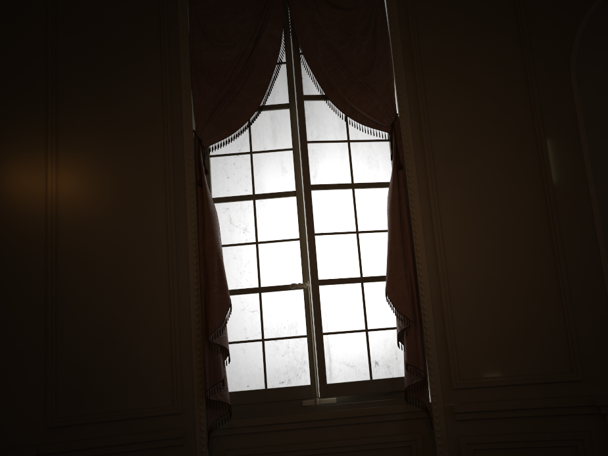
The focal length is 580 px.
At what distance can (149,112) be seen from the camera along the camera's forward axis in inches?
147

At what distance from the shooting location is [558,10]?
340 cm

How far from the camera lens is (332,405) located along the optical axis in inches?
140

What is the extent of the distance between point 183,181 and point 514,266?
6.72 feet

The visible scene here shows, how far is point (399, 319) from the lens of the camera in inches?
134

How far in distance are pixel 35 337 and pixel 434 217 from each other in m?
2.35

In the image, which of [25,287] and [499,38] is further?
[499,38]

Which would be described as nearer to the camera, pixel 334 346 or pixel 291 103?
pixel 334 346

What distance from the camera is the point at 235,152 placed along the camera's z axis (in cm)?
399

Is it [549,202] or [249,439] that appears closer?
[549,202]

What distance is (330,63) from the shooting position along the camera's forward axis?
3841 millimetres

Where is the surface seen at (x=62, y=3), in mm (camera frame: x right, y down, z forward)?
(-1483, -1376, 3751)

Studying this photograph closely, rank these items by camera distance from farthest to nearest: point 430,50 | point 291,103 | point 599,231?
point 291,103
point 430,50
point 599,231

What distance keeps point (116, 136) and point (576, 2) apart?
283cm

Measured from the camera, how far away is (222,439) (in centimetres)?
358

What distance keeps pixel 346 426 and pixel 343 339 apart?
0.53 m

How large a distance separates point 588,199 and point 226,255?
2.21 metres

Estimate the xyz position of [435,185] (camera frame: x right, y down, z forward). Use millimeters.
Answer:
(796, -255, 3515)

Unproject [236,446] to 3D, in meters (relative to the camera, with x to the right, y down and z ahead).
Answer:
(-0.41, 1.34, 3.56)

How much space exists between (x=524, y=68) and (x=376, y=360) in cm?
197

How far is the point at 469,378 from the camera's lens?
325cm

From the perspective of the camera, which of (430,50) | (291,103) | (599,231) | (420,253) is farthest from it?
(291,103)

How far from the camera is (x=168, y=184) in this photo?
143 inches
